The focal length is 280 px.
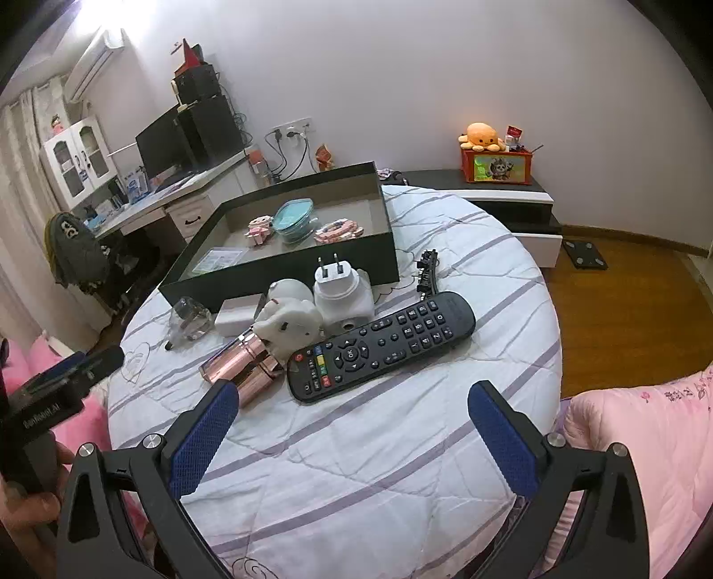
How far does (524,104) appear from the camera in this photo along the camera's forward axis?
0.879m

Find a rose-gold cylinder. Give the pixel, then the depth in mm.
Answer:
[247,360], 196 mm

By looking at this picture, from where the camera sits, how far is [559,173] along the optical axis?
3.493ft

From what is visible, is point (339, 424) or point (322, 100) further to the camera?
point (322, 100)

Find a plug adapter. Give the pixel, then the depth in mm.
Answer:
[341,294], 215 mm

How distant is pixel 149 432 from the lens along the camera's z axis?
0.635 ft

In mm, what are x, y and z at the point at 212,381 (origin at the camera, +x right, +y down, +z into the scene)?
(-105, 58, 184)

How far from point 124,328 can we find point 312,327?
7.378 feet

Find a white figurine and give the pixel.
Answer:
(289,318)

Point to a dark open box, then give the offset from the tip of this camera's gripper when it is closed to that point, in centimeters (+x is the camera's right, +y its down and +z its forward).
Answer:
(285, 271), offset (-6.5, -6.9, 13.0)

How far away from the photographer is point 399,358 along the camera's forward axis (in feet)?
0.630

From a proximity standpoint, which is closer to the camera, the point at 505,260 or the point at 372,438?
the point at 372,438

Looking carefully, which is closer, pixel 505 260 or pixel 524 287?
pixel 524 287

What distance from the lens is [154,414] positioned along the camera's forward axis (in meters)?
0.209

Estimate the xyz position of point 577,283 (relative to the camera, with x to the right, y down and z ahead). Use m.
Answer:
(1.123, -0.106, 1.025)

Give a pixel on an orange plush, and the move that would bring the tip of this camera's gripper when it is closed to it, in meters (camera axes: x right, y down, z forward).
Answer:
[483,136], offset (0.565, -0.762, 0.786)

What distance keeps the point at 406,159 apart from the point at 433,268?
1.269m

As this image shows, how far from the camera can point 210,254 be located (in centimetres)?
34.0

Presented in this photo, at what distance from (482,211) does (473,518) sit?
34.7 cm

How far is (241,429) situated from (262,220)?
0.993ft

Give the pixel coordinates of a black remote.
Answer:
(381,345)

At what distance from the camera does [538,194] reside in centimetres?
92.3

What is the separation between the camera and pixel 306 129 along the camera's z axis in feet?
4.057
